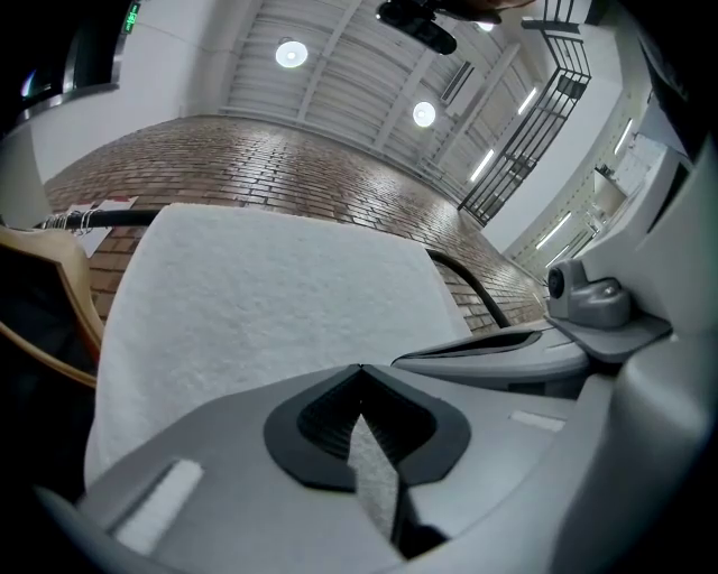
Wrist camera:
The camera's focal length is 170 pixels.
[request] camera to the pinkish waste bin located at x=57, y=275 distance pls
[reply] I can't answer that: there isn't a pinkish waste bin in the photo.
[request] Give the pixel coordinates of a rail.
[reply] x=478, y=287
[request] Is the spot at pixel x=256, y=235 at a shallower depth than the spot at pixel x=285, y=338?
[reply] Nope
